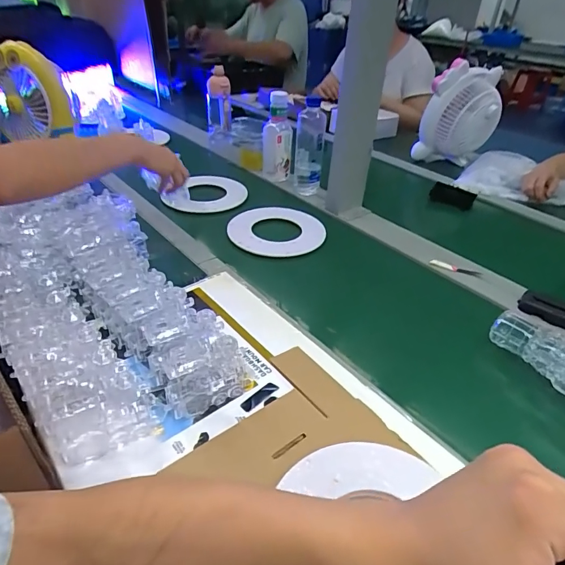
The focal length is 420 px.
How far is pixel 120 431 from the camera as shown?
42.7 centimetres

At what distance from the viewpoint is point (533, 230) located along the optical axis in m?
1.116

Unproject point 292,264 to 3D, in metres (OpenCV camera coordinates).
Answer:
(0.020, -0.035, 0.783)

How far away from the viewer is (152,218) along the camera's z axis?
928 mm

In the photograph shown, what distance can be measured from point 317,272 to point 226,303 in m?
0.207

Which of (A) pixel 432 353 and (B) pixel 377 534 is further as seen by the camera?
(A) pixel 432 353

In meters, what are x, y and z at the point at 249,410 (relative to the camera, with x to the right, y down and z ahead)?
(-0.038, 0.150, 0.490)

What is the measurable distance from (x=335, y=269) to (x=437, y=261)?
184 mm

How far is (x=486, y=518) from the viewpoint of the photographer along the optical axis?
0.620 ft

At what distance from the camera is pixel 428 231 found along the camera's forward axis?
3.722ft

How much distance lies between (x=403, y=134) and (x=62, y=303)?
1.278 metres

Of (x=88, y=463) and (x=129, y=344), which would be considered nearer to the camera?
(x=88, y=463)

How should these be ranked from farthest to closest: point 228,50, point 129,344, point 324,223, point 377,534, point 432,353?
point 228,50 → point 324,223 → point 432,353 → point 129,344 → point 377,534

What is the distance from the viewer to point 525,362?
56.8 cm

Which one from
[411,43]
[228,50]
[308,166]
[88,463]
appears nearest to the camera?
[88,463]

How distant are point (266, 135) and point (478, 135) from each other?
594 mm

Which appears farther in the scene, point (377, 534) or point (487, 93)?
point (487, 93)

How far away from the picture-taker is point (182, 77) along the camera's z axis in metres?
1.712

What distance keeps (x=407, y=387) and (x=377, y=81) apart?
1.860ft

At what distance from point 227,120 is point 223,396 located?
0.973 meters

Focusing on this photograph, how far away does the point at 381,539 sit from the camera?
0.707ft

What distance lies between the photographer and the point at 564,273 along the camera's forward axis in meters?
1.199

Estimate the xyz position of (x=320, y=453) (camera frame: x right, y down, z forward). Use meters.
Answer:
(0.037, 0.169, 0.411)
